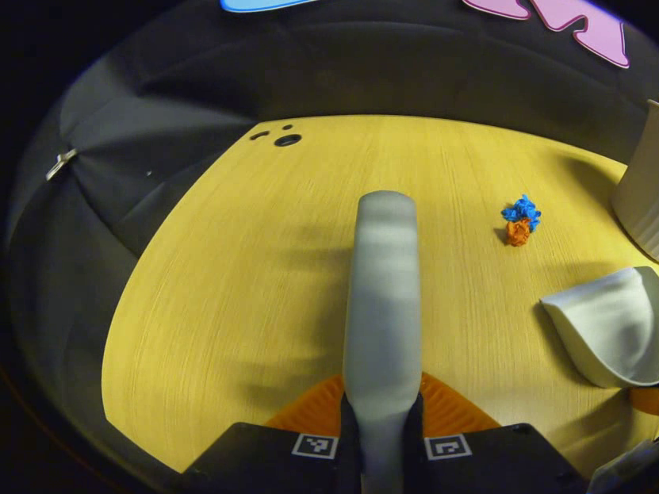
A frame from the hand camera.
How far is the surface at [438, 69] away from the surface at [240, 227]?
=> 47.1 centimetres.
I want to know how far the surface at [246, 292] is from the camera.
=> 26.2 centimetres.
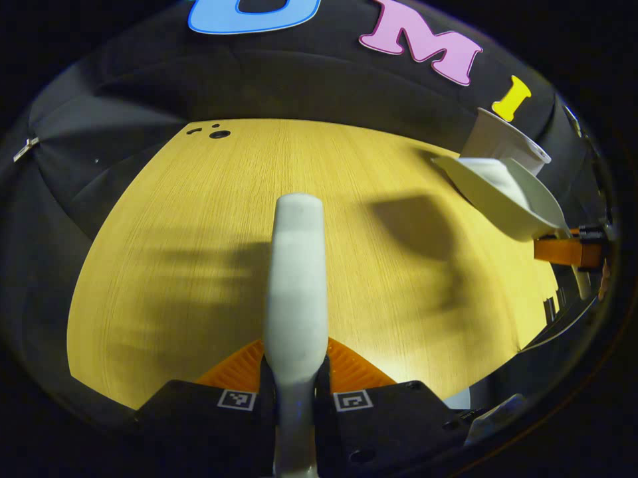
How far is the surface at [160, 349] away from the surface at [389, 238]?
=> 32.2 centimetres.
I want to know how far the surface at [363, 96] is from the camera.
=> 43.3 centimetres.
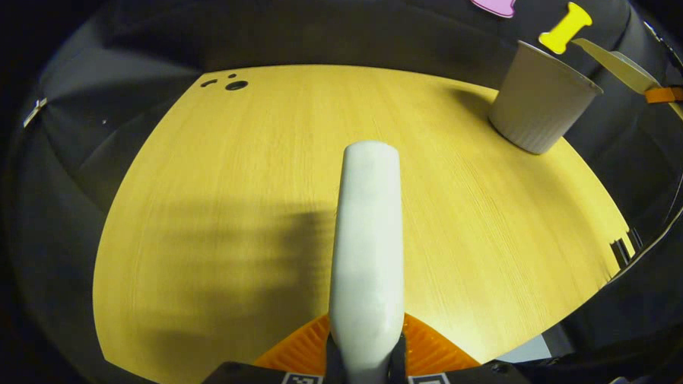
How far is the surface at [406, 372] away from the surface at [431, 87]?
=> 63.7 centimetres.
I want to know how far the surface at [277, 188] is from the camera.
=> 29.0 centimetres.
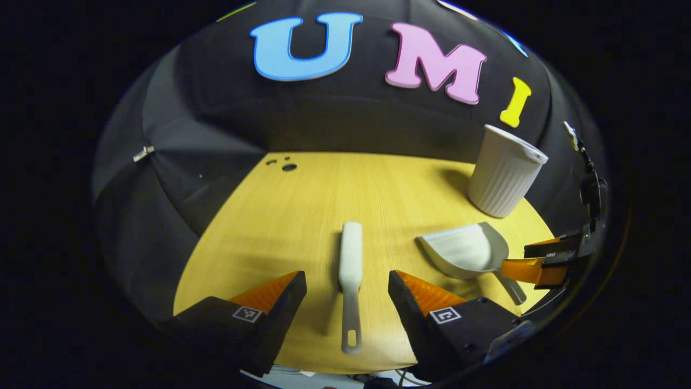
How far is the surface at [380, 279] away from the surface at [442, 107]?
=> 58.0 centimetres.
I want to know how far the surface at [237, 243] is from the camera.
=> 29.6 centimetres.
